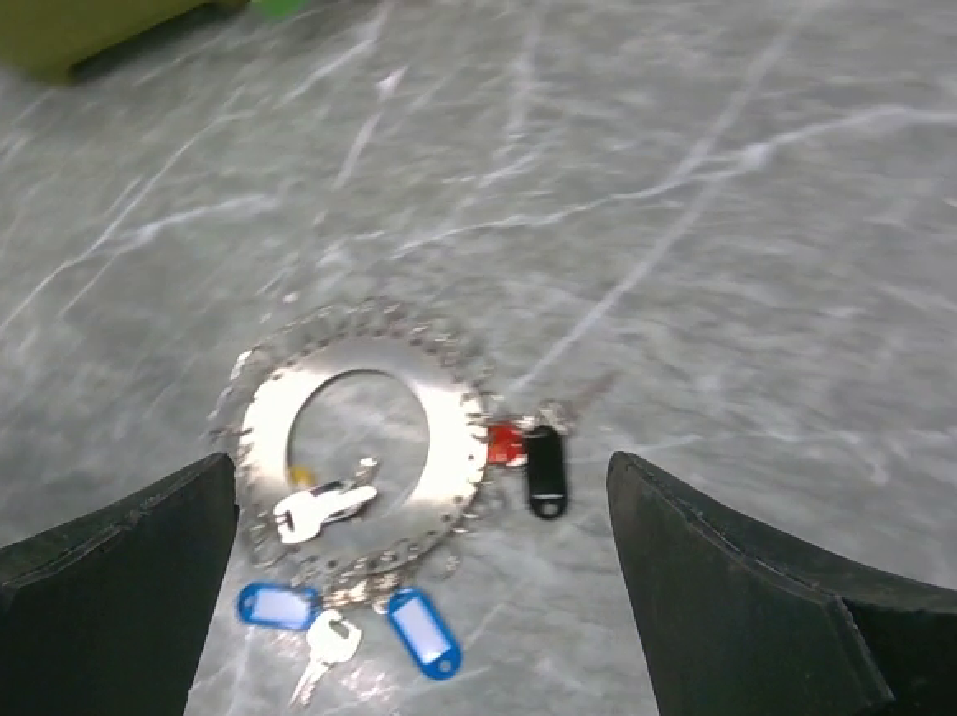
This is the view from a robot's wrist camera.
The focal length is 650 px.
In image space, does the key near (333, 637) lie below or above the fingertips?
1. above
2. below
2.
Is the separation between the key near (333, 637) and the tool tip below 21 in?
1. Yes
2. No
1.
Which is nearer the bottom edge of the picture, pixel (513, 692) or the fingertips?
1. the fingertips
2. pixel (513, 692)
2.
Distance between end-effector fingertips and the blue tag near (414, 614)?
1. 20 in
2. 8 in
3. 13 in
2.
